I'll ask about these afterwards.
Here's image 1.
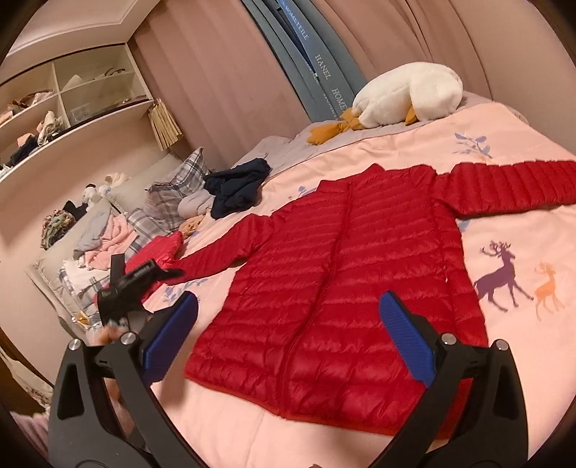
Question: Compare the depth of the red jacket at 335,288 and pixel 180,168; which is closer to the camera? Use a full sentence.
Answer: In the comparison between the red jacket at 335,288 and pixel 180,168, the closer to the camera is the red jacket at 335,288.

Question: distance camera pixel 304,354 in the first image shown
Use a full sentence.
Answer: Along the camera's viewing axis, pixel 304,354 in the first image shown is 19.9cm out.

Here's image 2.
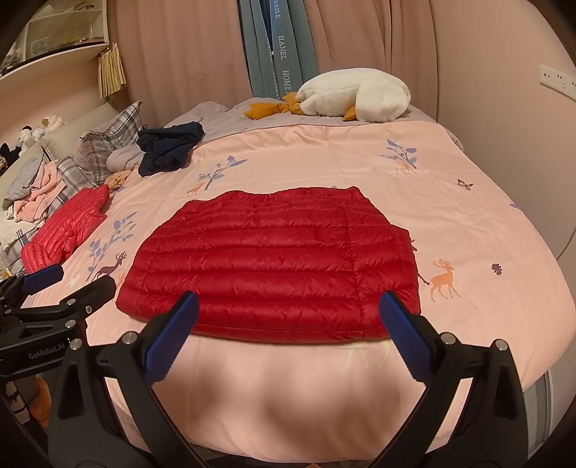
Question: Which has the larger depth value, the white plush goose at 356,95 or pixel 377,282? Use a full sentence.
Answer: Of the two, the white plush goose at 356,95 and pixel 377,282, the farther is the white plush goose at 356,95.

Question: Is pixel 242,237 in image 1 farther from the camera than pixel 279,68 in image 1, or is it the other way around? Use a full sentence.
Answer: Between pixel 279,68 in image 1 and pixel 242,237 in image 1, the one that lies farther from the camera is pixel 279,68 in image 1.

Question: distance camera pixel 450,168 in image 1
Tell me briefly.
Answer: The depth of pixel 450,168 in image 1 is 39.4cm.

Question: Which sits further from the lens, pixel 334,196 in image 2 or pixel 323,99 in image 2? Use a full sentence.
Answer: Seen from the camera, of pixel 323,99 in image 2 and pixel 334,196 in image 2 the further one is pixel 323,99 in image 2.

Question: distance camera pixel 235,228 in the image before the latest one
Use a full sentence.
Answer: The z-distance from the camera to pixel 235,228 in the image before the latest one is 60.4cm.

